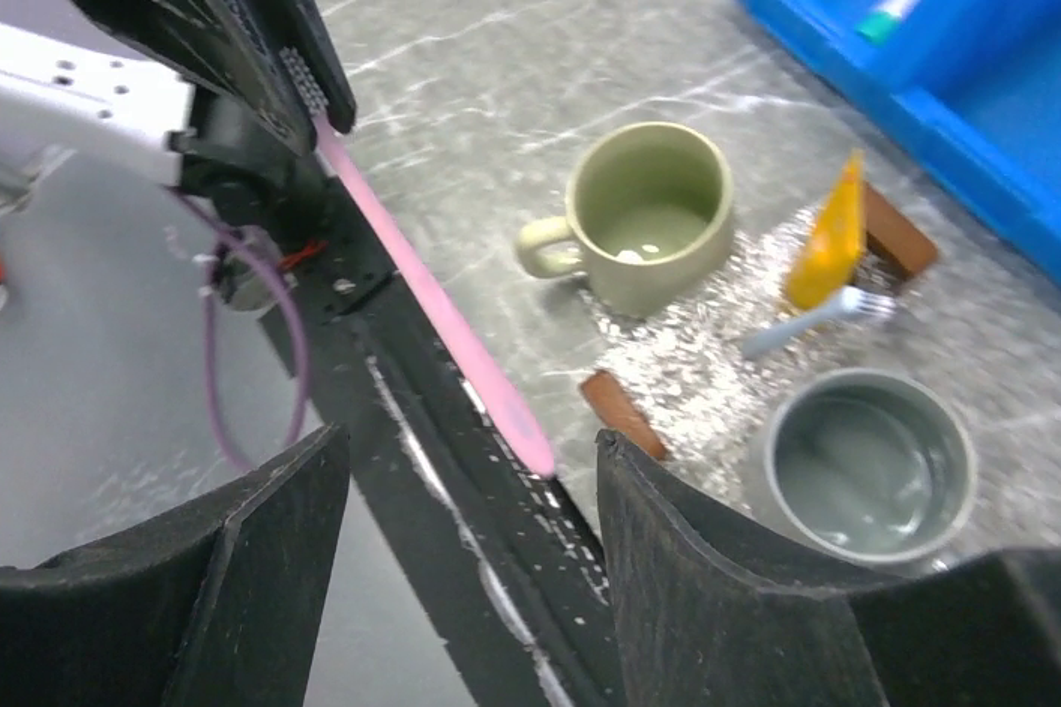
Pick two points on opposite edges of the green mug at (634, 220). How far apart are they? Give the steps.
True size ≈ 9.8 cm
Endpoints: (575, 171), (703, 277)
Apparent size = sqrt((703 - 575)^2 + (277 - 171)^2) = 166 px
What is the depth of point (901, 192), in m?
0.413
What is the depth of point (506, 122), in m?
0.517
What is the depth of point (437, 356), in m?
0.483
